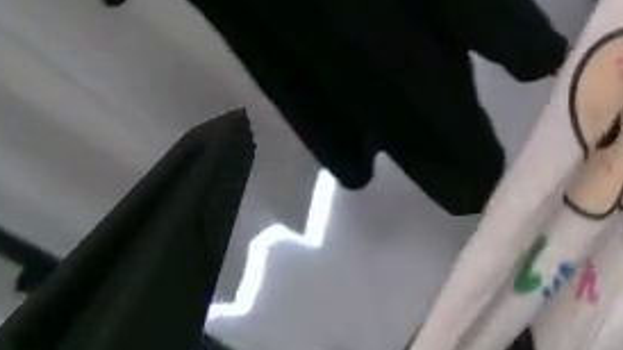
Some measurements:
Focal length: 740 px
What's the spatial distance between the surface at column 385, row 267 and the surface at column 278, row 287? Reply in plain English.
Around 0.7 feet, point to point.
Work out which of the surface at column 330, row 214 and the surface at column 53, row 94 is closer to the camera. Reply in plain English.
The surface at column 53, row 94 is closer.
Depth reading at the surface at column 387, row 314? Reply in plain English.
Roughly 4.3 feet.
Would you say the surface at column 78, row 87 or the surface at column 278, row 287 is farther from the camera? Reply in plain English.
I think the surface at column 278, row 287.
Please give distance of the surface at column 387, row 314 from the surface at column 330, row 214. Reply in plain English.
Around 0.8 feet, point to point.
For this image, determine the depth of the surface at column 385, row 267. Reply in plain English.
Somewhere near 4.4 feet.
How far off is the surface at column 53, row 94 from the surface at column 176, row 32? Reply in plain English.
0.7 feet or so.
